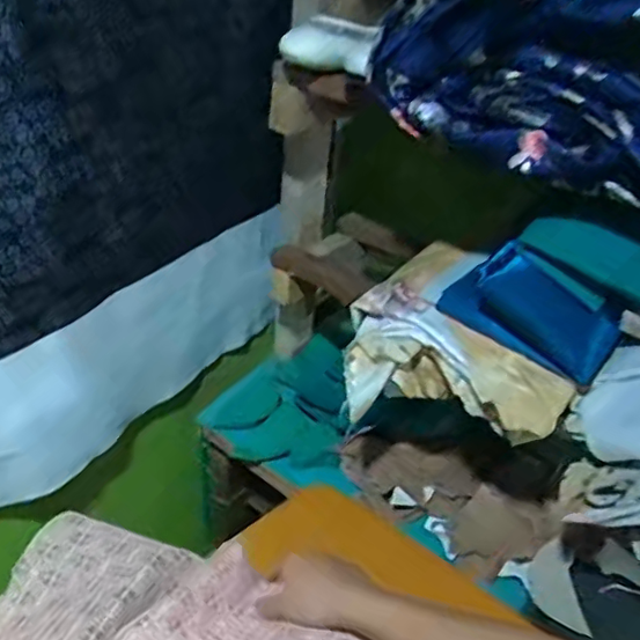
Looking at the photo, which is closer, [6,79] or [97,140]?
[6,79]

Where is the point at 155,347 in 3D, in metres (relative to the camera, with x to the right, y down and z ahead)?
(-0.262, 0.044, 1.045)

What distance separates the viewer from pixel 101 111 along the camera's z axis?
701mm

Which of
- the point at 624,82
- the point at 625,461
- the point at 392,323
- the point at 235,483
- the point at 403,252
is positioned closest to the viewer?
the point at 624,82

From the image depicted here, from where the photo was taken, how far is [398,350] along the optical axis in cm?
75.3

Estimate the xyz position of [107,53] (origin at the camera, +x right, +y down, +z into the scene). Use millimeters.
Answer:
(-219, -273, 685)

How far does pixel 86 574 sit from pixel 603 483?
0.513 m

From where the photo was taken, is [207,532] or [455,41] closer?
[455,41]

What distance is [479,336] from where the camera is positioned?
0.728 metres

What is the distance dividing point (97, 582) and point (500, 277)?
492 millimetres

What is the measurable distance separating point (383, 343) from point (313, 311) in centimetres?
34.1

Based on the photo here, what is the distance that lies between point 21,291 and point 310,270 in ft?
1.319

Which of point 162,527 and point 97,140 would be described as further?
point 162,527

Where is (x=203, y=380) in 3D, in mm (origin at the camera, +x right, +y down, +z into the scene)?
(-202, 104, 1138)

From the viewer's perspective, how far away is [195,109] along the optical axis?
2.778ft

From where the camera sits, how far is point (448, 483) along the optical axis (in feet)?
3.078

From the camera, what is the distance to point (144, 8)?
752mm

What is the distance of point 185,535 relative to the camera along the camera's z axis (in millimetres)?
1158

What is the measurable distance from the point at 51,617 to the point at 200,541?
0.603 meters

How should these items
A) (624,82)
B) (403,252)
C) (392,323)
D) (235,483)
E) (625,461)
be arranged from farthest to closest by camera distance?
(235,483) > (403,252) > (392,323) > (625,461) > (624,82)

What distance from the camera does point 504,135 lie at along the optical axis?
62.6 cm

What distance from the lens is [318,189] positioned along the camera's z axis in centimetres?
96.7

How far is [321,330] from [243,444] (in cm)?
23.4
